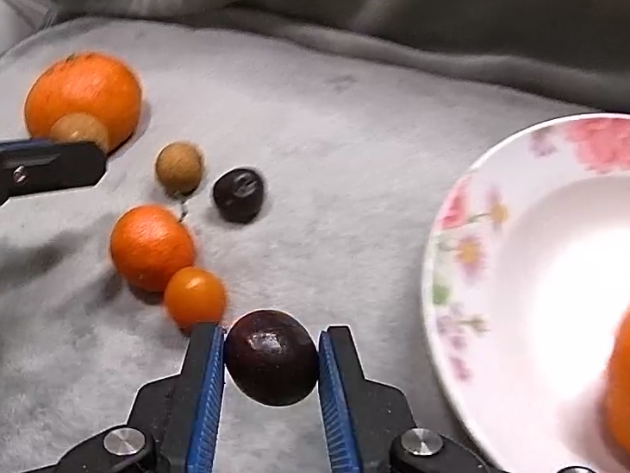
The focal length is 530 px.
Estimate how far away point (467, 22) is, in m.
0.282
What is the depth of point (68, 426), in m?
0.182
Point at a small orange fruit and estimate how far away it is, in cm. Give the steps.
Location: (148, 242)
Endpoints: (119, 273), (178, 220)
Size in the image = sqrt((178 - 119)^2 + (273 - 220)^2) = 79 px
True size: about 3.3 cm
Depth = focal length * true size / size in the image = 530 * 3.3 / 79 = 22.1 cm
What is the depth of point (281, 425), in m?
0.172
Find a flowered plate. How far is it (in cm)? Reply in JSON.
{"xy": [541, 242], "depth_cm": 19.0}
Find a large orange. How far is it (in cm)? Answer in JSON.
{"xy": [90, 83], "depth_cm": 28.6}
